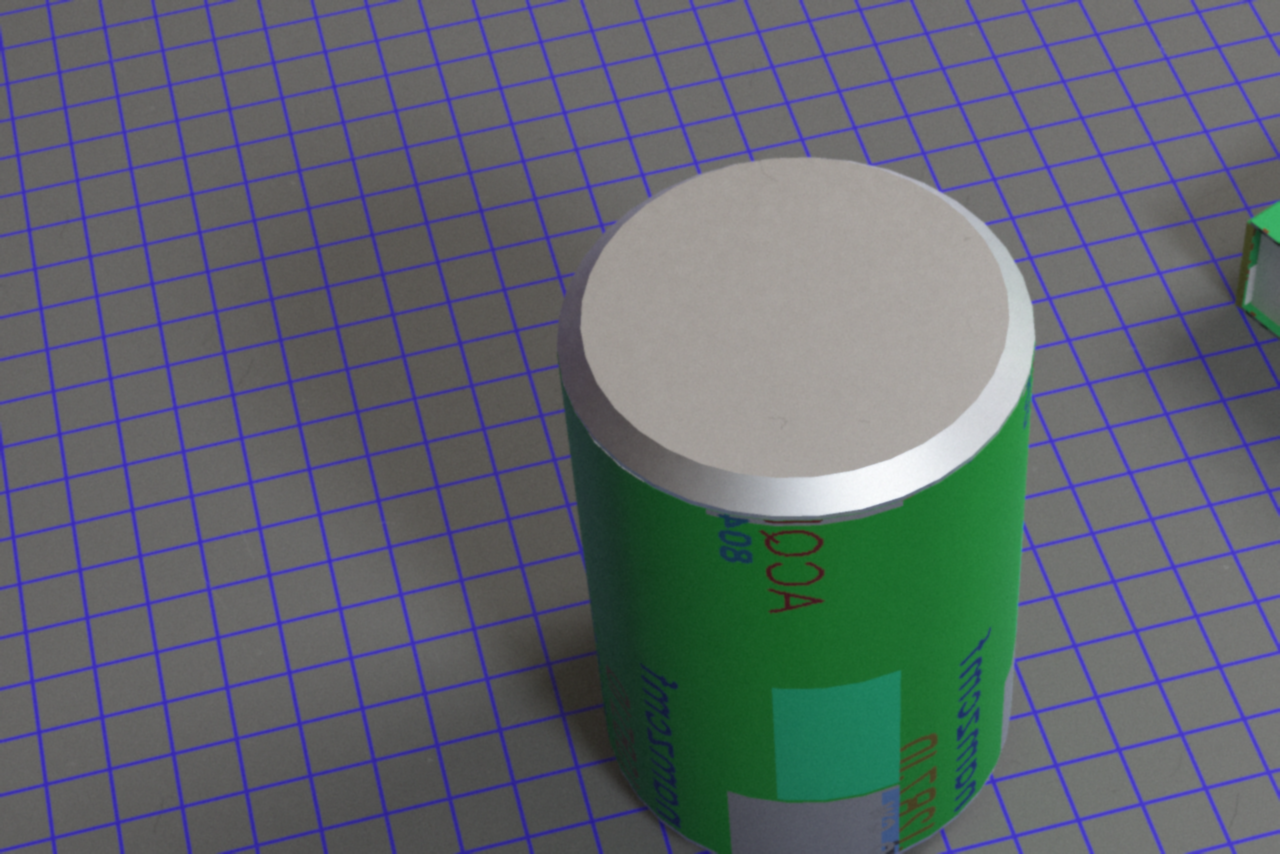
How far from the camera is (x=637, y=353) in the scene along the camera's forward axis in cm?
43.5

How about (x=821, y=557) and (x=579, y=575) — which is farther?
(x=579, y=575)

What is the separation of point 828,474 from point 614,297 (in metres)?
0.049

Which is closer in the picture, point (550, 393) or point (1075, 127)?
point (550, 393)

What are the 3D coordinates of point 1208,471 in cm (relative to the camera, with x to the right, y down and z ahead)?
(11.0, 0.9, 55.2)

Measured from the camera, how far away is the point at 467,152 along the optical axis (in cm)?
62.1

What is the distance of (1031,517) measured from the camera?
21.56 inches

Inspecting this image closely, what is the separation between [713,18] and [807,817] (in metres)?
0.226

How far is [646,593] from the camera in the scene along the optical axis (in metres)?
0.449

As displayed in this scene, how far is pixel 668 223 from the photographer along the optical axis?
1.482 ft

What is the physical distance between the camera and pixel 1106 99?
61.8 cm

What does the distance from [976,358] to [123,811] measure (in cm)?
18.8

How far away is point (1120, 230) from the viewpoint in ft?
1.947

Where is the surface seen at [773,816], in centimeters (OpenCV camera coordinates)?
(2.3, 6.6, 48.3)

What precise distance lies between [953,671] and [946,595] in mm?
23

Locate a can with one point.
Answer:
[801, 501]

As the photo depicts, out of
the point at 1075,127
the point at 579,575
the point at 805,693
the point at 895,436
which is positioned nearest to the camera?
the point at 895,436

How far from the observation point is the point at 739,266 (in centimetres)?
44.5
